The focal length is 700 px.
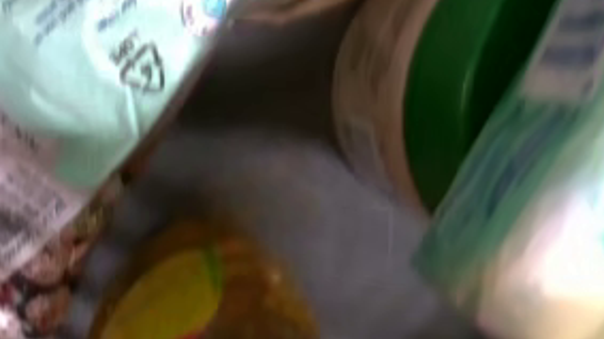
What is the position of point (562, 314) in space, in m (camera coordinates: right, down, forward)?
(0.029, 0.017, 0.083)

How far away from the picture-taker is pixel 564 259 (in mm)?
81

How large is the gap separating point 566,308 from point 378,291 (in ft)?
0.41

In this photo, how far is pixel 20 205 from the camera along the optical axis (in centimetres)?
15.1

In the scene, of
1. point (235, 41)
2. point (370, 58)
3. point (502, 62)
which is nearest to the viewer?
point (502, 62)

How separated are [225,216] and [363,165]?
1.75 inches

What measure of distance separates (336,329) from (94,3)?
12.0 cm

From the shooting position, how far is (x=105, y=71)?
0.422ft

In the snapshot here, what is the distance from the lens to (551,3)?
104 mm

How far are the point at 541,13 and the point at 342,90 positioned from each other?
71 millimetres

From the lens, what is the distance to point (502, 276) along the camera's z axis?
83 mm

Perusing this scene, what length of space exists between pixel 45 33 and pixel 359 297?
0.12 meters

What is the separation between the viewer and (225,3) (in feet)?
0.44

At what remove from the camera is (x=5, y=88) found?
13.4 centimetres

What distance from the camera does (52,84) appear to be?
13.0 centimetres

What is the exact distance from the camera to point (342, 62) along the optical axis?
175mm

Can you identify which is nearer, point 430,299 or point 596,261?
point 596,261

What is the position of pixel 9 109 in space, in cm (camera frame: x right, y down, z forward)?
(-6.1, -1.3, 13.9)

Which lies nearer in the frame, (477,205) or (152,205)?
(477,205)

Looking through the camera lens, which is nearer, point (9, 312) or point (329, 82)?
point (9, 312)

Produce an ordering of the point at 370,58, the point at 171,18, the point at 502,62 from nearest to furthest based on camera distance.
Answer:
1. the point at 502,62
2. the point at 171,18
3. the point at 370,58

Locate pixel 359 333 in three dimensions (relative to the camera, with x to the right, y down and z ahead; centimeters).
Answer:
(1.6, 4.8, 20.5)

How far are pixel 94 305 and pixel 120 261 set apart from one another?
0.049 ft
